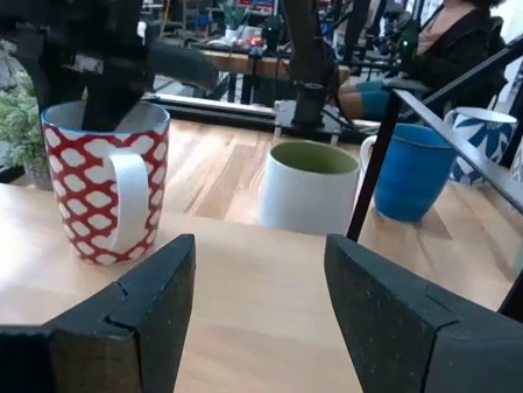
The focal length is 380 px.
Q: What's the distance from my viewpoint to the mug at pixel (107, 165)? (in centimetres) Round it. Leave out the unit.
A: 23
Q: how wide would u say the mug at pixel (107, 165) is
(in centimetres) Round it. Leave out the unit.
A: 7
